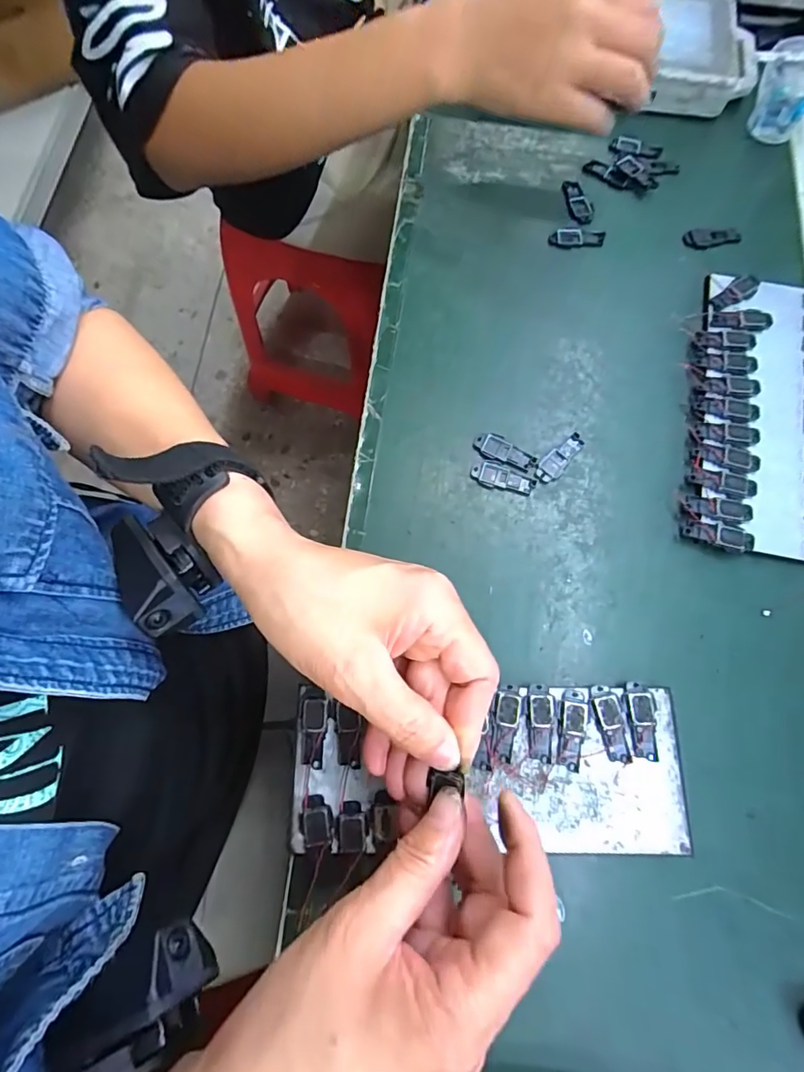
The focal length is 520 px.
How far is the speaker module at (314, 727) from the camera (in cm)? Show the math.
Opposite edges: (315, 687), (310, 766)
Actual size ≈ 4.2 cm
Size in pixels = √((315 - 310)² + (766 - 687)²) = 79 px
Distance from the camera = focal length × actual size / size in pixels = 520 × 4.2 / 79 = 27.6 cm
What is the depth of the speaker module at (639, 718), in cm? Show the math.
Opposite edges: (638, 684), (645, 759)
Actual size ≈ 4.0 cm
Size in pixels = √((645 - 638)² + (759 - 684)²) = 75 px
Distance from the camera = focal length × actual size / size in pixels = 520 × 4.0 / 75 = 27.7 cm
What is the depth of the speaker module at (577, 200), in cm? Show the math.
Opposite edges: (569, 180), (584, 226)
Actual size ≈ 3.6 cm
Size in pixels = √((584 - 569)² + (226 - 180)²) = 48 px
Distance from the camera = focal length × actual size / size in pixels = 520 × 3.6 / 48 = 39.0 cm
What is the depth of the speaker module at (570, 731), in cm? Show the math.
Opposite edges: (575, 689), (568, 769)
Actual size ≈ 4.3 cm
Size in pixels = √((575 - 568)² + (769 - 689)²) = 80 px
Distance from the camera = focal length × actual size / size in pixels = 520 × 4.3 / 80 = 27.9 cm
